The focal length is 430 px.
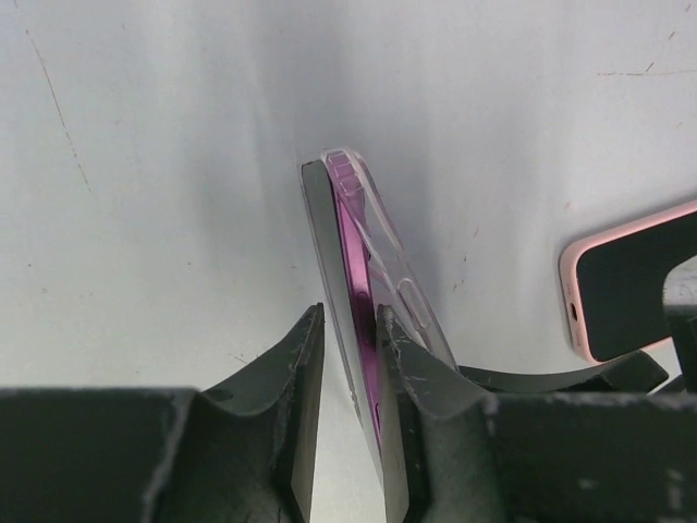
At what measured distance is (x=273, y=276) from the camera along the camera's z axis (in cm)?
20.8

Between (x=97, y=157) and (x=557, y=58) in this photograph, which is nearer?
(x=97, y=157)

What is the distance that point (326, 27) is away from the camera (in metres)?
0.189

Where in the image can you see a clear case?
(405, 296)

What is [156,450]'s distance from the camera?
3.4 cm

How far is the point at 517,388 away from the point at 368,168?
0.117 meters

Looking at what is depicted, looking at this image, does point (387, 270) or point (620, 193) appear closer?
point (387, 270)

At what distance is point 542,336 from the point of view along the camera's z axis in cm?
24.5

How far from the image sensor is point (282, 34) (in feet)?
0.611

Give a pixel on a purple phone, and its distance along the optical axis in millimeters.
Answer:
(351, 262), 142 millimeters

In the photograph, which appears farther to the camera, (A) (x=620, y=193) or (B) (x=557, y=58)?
(A) (x=620, y=193)

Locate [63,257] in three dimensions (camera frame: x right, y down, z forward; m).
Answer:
(-0.129, -0.003, 0.188)

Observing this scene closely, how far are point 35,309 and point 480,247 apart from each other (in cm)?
21.7

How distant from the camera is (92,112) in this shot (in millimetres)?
178

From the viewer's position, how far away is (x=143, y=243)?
0.194 m

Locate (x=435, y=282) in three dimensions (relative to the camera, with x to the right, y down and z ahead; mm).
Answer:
(44, 9, 225)

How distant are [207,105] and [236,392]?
0.151 metres

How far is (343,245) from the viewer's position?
0.142 m

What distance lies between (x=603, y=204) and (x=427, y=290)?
111 mm
